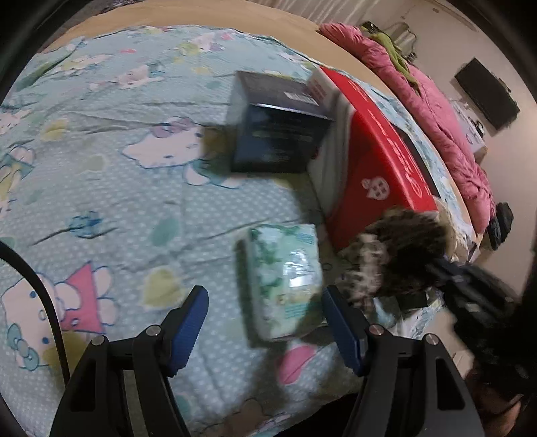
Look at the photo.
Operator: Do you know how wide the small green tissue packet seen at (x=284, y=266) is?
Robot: 4.6 cm.
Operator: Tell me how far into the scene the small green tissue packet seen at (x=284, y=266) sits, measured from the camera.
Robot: 12.3 cm.
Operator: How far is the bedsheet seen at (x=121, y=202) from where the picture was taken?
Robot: 12.0 cm.
